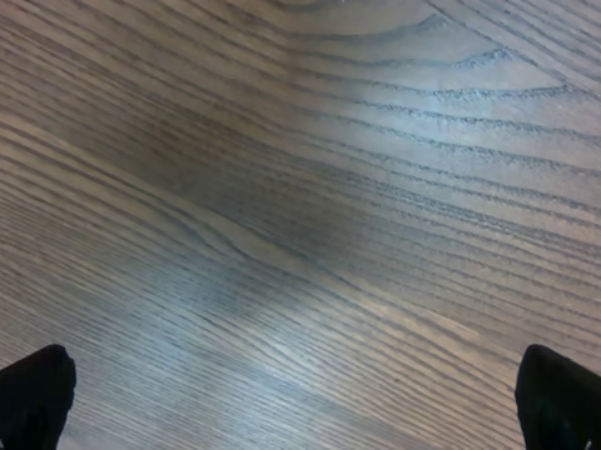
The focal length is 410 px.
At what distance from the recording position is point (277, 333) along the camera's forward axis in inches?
8.47

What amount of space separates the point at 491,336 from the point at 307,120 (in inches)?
5.72

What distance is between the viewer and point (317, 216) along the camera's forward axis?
0.645 feet

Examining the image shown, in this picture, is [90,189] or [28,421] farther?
[90,189]

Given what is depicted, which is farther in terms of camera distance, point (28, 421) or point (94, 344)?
point (94, 344)

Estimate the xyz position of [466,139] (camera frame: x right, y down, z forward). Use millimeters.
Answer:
(75, -39, 185)

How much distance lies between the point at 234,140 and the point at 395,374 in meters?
0.149

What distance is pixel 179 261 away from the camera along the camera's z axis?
0.205 m

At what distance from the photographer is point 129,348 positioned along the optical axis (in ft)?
0.723

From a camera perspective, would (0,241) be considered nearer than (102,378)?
Yes

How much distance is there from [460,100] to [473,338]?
0.120 meters

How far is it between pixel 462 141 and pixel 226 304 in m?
0.139

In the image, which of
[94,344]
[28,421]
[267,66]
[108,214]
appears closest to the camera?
[28,421]

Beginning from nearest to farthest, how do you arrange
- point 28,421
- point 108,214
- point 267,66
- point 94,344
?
1. point 28,421
2. point 267,66
3. point 108,214
4. point 94,344

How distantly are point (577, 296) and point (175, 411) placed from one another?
0.224 meters

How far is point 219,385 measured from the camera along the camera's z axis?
226mm

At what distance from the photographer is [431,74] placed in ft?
0.583

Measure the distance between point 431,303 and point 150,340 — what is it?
150 millimetres

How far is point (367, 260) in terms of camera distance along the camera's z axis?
0.664 feet

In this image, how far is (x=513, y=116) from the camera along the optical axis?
0.182m

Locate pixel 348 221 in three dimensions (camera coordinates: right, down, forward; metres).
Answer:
(0.023, -0.001, 0.197)

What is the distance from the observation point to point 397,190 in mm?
192

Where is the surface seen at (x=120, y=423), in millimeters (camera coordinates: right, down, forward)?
(-106, 118, 235)
